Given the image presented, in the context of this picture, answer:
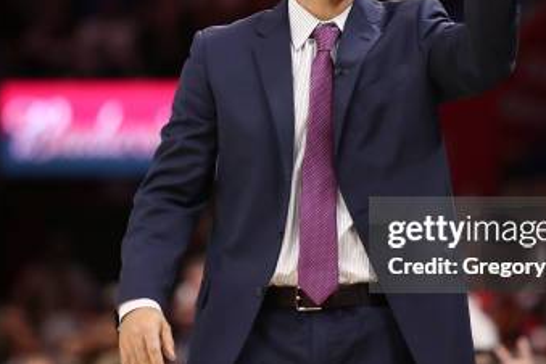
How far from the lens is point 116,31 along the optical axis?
3212 cm

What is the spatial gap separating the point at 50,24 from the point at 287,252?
24.6 meters

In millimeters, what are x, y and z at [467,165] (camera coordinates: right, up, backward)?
(1280, 111, -27467)

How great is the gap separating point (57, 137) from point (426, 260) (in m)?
21.0

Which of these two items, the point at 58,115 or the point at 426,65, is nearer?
the point at 426,65

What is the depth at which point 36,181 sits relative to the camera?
103ft

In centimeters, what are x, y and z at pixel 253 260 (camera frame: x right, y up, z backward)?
(-4, -16, -831)

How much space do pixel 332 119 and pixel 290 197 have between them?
0.59ft

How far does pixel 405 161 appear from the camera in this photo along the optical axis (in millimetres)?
8406

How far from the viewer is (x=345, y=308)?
8.22 meters

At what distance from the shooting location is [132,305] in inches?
326

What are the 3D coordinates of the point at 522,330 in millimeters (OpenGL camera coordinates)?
(896, -535, -15021)

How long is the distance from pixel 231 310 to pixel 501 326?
9333 millimetres

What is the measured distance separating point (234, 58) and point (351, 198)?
53 cm

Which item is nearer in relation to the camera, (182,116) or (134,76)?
(182,116)

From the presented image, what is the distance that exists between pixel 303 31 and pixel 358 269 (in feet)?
2.18

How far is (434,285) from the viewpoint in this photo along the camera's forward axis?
8338mm

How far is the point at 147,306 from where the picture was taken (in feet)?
27.1

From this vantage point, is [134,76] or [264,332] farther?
[134,76]

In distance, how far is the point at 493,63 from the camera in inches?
317

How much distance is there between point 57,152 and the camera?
2939cm
